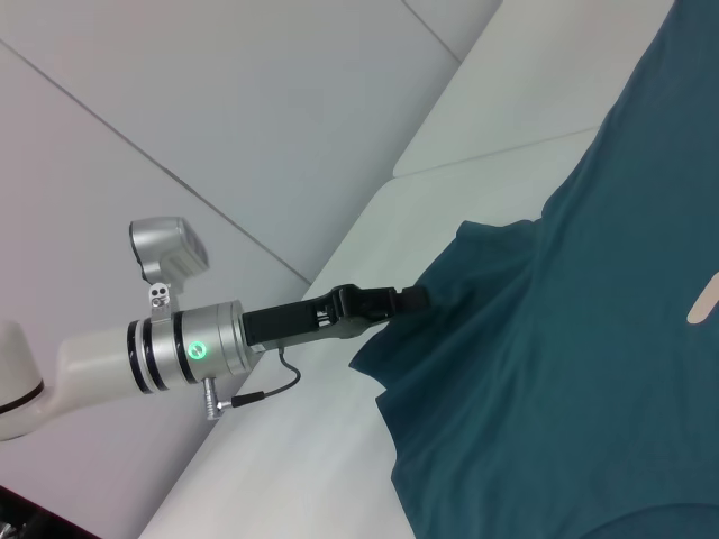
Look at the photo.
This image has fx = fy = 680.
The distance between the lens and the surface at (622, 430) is 36.3 cm.
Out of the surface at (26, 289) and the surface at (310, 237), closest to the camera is the surface at (26, 289).
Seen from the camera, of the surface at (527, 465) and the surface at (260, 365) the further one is the surface at (260, 365).
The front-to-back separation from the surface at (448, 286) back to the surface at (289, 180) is 34.9 cm.
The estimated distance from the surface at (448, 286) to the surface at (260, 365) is 38.4 cm.
